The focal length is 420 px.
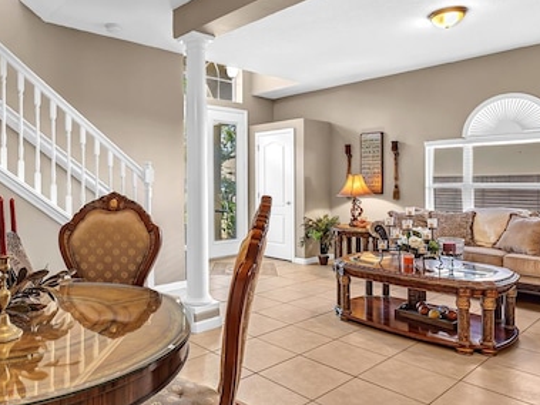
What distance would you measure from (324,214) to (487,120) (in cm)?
251

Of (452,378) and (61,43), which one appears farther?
(61,43)

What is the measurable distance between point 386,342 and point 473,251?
188 cm

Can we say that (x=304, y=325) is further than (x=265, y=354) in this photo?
Yes

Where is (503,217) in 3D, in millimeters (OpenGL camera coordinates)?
(2521, -151, -5054)

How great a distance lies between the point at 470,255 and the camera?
4.77m

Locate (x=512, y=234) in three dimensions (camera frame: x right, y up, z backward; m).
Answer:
(2.44, -0.32, -4.74)

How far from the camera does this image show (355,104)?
256 inches

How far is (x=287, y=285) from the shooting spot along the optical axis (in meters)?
5.14

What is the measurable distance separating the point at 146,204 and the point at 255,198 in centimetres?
315

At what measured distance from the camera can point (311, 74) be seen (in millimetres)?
5952

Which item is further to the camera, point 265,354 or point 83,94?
point 83,94

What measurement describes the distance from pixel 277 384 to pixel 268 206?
5.72 ft

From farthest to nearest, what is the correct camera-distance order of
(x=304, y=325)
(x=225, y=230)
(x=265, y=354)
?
(x=225, y=230) > (x=304, y=325) > (x=265, y=354)

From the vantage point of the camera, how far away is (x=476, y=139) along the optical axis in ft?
18.0

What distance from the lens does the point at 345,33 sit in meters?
4.36

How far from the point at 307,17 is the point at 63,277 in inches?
127

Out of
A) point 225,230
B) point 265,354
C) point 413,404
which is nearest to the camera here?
point 413,404

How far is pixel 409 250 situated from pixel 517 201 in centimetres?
237

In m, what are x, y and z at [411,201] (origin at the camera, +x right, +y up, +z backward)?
(1.87, 0.02, -6.08)

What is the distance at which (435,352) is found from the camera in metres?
3.28

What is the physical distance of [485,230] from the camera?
5.08 metres

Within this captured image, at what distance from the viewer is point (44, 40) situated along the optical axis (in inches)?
155
